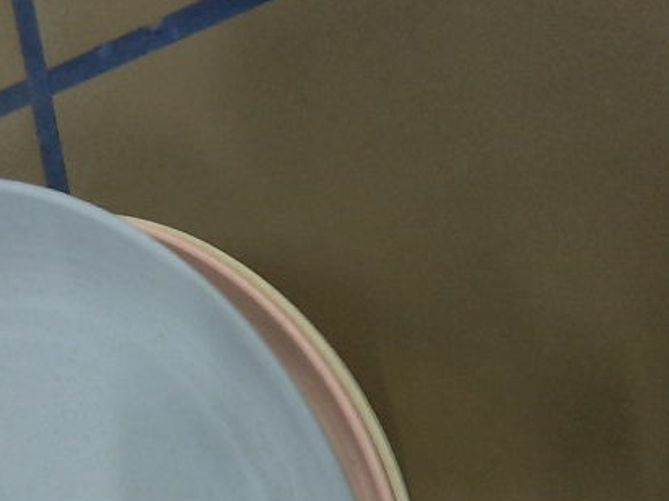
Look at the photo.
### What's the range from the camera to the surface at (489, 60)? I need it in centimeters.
Roughly 21.6 cm

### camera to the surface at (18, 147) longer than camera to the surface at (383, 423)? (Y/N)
Y

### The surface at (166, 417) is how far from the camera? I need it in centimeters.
Roughly 21.4 cm

